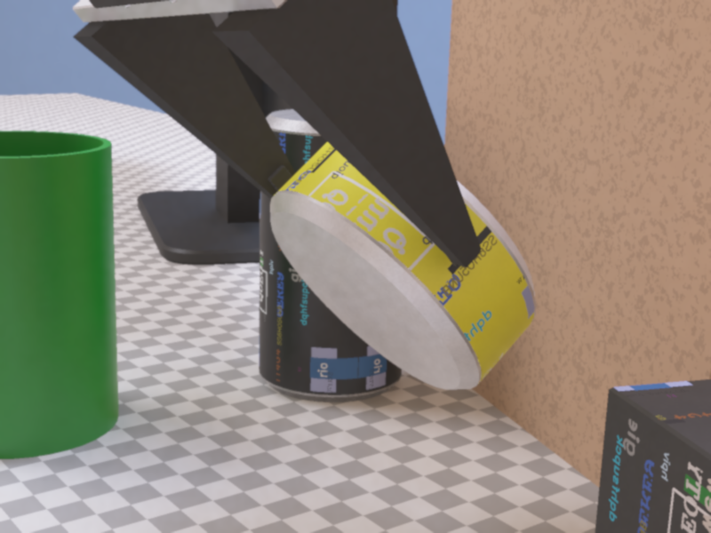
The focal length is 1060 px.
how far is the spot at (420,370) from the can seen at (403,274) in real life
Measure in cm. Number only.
6.0

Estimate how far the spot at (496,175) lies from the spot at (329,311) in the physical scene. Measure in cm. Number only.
9.2

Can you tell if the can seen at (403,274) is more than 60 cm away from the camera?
no

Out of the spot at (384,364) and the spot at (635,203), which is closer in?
spot at (635,203)

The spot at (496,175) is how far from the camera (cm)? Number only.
45.3

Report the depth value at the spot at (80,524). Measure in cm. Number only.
35.3

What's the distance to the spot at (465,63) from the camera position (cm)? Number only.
47.5

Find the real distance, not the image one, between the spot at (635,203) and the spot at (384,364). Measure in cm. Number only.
15.0

